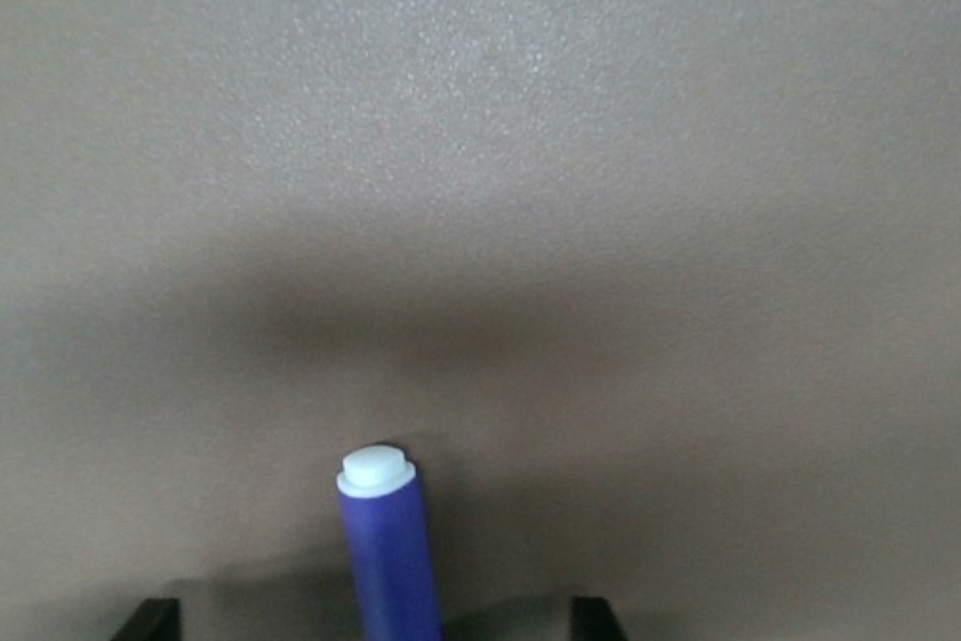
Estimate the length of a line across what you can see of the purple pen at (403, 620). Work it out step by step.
Physical span ≈ 1.5 cm
Edges: (362, 626), (440, 615)
Span in pixels = √((440 − 362)² + (626 − 615)²) = 79 px
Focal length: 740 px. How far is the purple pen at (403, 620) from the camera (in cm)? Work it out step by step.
Distance from the camera = focal length × physical span / span in pixels = 740 × 1.5 / 79 = 14.1 cm
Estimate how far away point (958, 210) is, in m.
0.132
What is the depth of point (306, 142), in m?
0.131
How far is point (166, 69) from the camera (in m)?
0.129
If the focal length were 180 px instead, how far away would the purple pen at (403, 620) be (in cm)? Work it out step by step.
Distance from the camera = focal length × physical span / span in pixels = 180 × 1.5 / 79 = 3.4 cm
